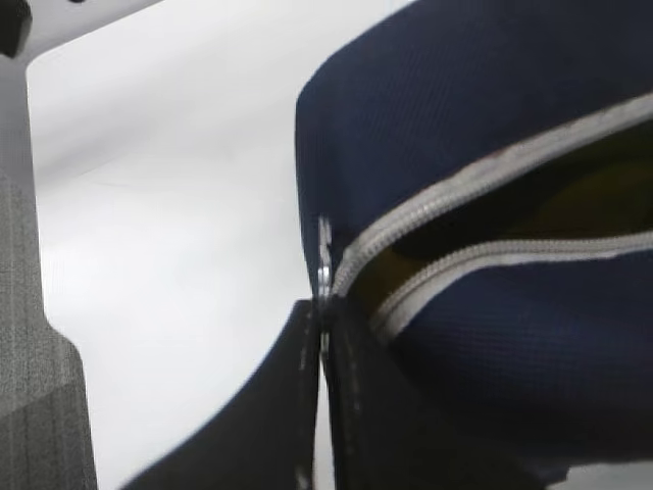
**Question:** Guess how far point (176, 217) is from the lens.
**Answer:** approx. 445 mm

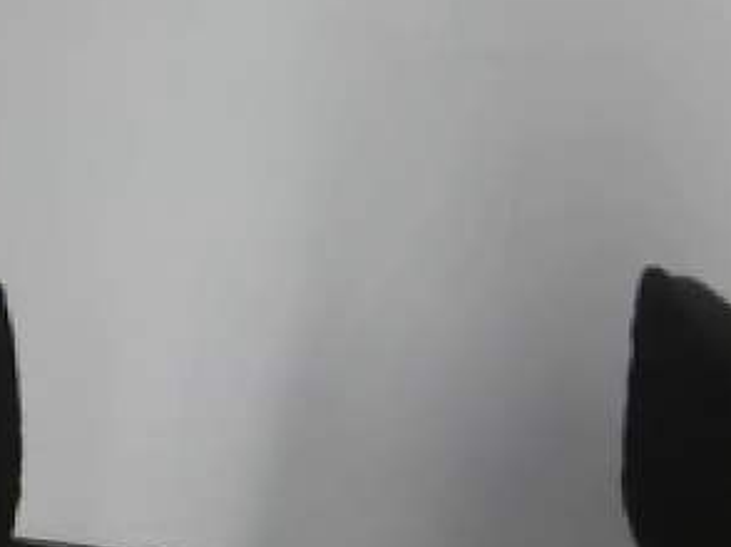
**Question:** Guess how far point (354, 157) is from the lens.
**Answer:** approx. 356 mm

